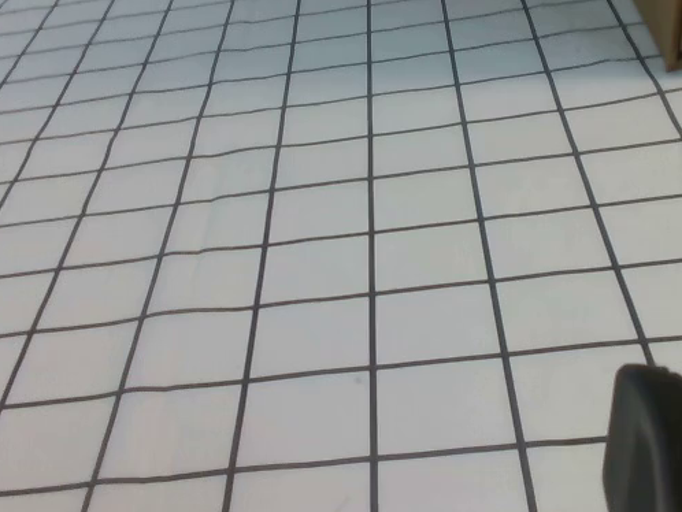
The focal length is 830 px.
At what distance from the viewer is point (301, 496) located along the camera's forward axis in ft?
0.856

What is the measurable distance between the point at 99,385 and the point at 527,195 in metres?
0.186

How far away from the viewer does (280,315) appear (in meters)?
0.321

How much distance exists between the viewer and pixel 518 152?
1.220ft

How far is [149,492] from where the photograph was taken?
0.896 feet

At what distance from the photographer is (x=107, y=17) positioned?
0.564m

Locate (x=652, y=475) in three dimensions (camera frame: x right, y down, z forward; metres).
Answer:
(0.034, 0.024, 0.091)

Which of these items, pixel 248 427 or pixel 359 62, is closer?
pixel 248 427

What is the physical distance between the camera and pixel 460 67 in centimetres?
43.7

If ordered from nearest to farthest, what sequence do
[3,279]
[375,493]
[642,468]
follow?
[642,468] < [375,493] < [3,279]

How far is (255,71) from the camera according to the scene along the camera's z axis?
472 mm

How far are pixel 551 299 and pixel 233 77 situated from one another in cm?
24.9

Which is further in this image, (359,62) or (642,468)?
(359,62)

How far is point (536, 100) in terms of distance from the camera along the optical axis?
400 millimetres

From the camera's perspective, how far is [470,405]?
0.273 meters

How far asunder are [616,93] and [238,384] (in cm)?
22.7

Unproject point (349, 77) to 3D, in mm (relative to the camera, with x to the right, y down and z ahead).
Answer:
(5, -97, 449)

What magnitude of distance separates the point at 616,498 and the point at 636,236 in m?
0.222

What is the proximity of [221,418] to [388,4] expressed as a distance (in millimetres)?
311

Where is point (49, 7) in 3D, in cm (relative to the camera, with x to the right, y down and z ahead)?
(-20.3, -17.4, 59.3)

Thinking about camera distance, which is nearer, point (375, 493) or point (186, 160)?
point (375, 493)

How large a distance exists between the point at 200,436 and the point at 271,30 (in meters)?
0.298

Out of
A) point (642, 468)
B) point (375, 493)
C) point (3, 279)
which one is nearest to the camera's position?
point (642, 468)
